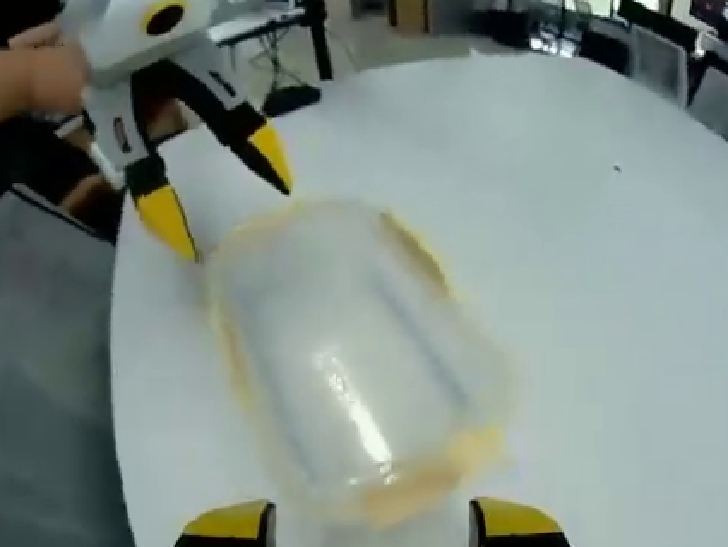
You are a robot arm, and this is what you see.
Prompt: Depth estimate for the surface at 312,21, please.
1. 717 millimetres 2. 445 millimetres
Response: 1

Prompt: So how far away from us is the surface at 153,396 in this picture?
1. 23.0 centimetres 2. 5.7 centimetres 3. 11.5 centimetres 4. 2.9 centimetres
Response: 1

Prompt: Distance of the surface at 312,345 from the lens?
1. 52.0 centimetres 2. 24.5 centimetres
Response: 2

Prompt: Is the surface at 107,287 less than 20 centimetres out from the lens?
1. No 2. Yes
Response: 1

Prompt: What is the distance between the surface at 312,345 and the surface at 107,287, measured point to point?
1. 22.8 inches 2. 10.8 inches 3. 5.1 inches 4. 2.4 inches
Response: 2

